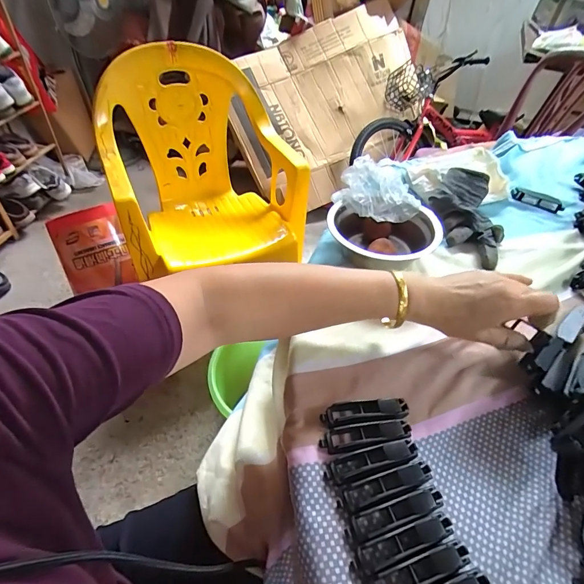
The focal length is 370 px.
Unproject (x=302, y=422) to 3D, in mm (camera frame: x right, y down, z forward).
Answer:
(9, 115, 322)

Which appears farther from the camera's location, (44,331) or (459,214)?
(459,214)

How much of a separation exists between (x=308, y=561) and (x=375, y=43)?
250.0 cm

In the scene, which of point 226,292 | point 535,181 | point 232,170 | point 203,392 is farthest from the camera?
point 232,170

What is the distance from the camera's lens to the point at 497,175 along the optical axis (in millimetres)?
575

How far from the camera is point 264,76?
7.157ft

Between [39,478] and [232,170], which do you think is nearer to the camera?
[39,478]

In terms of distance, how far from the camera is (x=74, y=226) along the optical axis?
1139 mm

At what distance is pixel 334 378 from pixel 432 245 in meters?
0.200

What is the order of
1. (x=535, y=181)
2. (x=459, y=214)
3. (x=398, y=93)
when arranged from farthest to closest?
(x=398, y=93) → (x=535, y=181) → (x=459, y=214)

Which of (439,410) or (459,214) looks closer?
(439,410)

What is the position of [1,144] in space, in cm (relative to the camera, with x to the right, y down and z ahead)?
(-143.3, -72.9, 181.7)

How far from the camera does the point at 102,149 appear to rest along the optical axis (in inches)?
42.34

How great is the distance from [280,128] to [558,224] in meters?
1.725

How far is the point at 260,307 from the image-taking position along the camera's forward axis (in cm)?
32.1

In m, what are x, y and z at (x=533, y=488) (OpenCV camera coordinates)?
(0.192, 0.156, 0.293)

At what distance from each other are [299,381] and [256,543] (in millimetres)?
151

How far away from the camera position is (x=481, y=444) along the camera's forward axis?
318 mm

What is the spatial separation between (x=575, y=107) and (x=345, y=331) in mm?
1585

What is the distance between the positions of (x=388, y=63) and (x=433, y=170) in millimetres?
1991

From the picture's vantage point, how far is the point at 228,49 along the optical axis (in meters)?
2.221

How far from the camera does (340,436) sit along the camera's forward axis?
0.314m

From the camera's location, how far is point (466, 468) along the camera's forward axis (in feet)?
0.995
